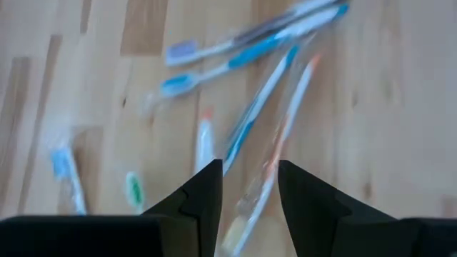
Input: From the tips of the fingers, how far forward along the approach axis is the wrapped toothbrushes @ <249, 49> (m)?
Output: around 0.129 m
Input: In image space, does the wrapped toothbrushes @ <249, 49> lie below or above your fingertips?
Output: above
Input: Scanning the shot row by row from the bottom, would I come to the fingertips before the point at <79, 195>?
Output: no
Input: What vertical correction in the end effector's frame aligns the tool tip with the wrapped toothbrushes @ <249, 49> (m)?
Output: up 0.049 m
